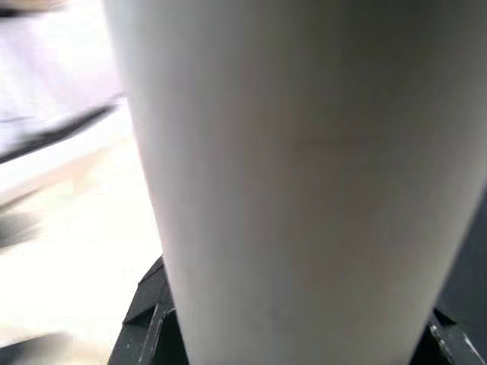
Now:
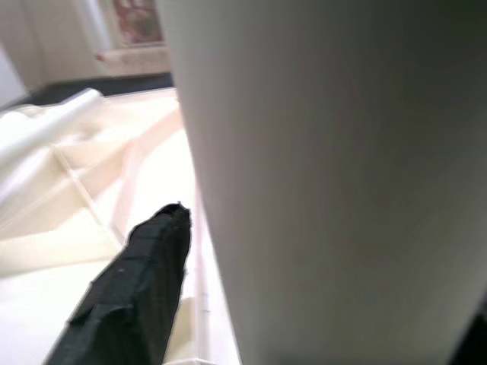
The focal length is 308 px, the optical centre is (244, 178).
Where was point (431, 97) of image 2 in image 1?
out of view
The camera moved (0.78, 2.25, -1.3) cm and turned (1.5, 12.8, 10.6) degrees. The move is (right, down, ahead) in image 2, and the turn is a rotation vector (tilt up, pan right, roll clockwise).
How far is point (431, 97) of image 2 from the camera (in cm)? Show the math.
Same point in image 1: out of view, so can't triangulate
Depth by eye ≈ 3.4 cm
